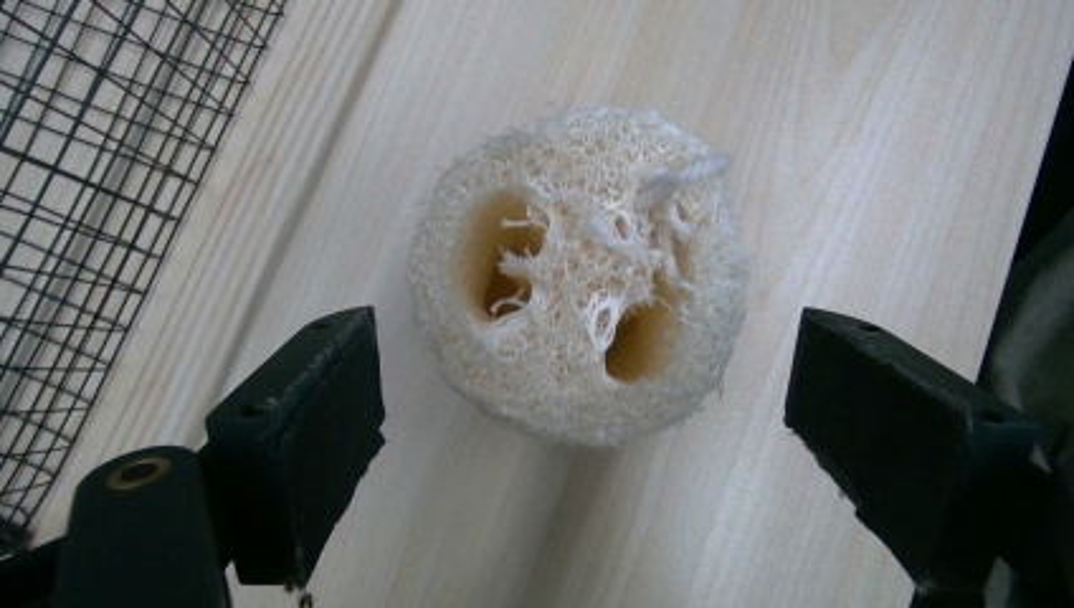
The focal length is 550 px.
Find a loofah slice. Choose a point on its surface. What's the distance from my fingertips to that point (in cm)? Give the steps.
Where the fingertips would meet: at (584, 340), depth ~ 11.4 cm
Loofah slice: at (578, 272), depth ~ 9.7 cm
Ahead = object depth - fingertip depth = 9.7 - 11.4 = -1.7 cm
Right of the fingertips ~ -0.2 cm
Down from the fingertips ~ -1.3 cm
Straight-line distance = sqrt(ahead**2 + right**2 + down**2) = sqrt((-1.7)**2 + (-0.2)**2 + (-1.3)**2) = 2.1 cm
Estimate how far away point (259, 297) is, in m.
0.179
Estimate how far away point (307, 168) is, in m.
0.184
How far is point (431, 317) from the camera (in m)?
0.101
